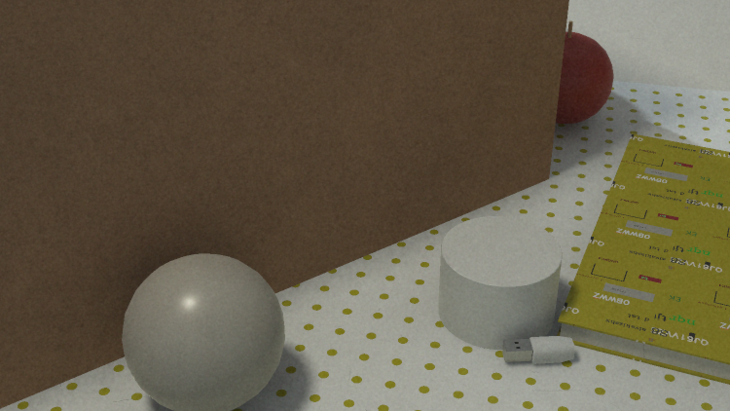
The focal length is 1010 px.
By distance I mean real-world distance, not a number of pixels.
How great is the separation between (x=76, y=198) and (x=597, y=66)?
33.8 centimetres

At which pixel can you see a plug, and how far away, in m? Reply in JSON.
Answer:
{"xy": [539, 350], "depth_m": 0.451}

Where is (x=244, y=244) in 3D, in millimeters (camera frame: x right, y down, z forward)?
(-56, 18, 475)

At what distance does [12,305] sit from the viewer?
0.416 metres

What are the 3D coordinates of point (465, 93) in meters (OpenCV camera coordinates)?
(0.051, -0.057, 0.516)

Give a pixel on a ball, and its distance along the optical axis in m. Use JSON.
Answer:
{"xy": [203, 334], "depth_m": 0.392}

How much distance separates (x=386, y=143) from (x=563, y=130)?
182 millimetres

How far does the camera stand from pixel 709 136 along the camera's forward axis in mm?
633

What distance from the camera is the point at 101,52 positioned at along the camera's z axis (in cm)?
38.8

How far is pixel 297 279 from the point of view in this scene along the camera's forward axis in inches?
19.90

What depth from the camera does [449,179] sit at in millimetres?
539

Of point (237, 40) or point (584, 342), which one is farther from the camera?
point (584, 342)

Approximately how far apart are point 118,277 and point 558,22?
10.29 inches

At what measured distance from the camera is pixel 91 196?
0.414 m

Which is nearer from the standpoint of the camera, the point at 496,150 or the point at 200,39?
the point at 200,39

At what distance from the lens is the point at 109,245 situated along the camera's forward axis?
430 millimetres

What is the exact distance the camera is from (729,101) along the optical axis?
26.49 inches

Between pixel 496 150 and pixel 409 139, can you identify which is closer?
pixel 409 139

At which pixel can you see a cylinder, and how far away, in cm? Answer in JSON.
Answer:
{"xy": [498, 280], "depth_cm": 44.8}

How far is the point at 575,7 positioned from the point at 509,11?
330mm
